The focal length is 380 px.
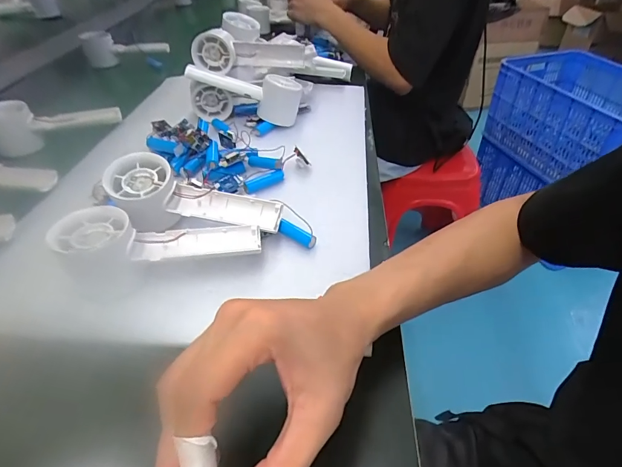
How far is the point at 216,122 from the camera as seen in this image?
566 mm

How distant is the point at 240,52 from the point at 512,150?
4.260 ft

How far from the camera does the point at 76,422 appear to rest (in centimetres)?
36.6

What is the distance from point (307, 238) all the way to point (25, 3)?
120.1 centimetres

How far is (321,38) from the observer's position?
875mm

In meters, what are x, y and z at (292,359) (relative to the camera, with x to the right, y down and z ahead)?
(-0.009, 0.061, 0.187)

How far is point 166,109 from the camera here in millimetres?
583

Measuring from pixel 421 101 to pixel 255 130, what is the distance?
519 mm

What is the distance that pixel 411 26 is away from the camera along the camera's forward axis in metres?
0.750

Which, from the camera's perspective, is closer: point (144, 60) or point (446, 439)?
point (446, 439)

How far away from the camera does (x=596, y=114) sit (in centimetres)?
113.8

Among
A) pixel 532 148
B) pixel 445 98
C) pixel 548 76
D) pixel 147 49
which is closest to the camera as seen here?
pixel 147 49

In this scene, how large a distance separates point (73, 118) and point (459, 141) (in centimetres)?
88.1

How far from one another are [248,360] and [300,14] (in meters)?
0.839

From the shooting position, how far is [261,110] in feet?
1.853

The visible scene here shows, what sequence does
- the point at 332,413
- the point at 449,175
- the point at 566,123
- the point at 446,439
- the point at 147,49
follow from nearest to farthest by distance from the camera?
the point at 332,413, the point at 446,439, the point at 147,49, the point at 449,175, the point at 566,123

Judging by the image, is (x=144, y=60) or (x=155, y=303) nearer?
(x=155, y=303)

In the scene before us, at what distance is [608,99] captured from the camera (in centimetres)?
149.8

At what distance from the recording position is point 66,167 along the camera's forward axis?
58.0 centimetres

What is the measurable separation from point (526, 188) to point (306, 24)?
1.117m

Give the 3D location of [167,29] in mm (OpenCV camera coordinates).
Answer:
(-429, -614, 1193)

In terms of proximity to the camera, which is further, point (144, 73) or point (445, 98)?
point (445, 98)

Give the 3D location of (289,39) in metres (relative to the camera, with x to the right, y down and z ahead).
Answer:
(-0.040, -0.392, 0.776)
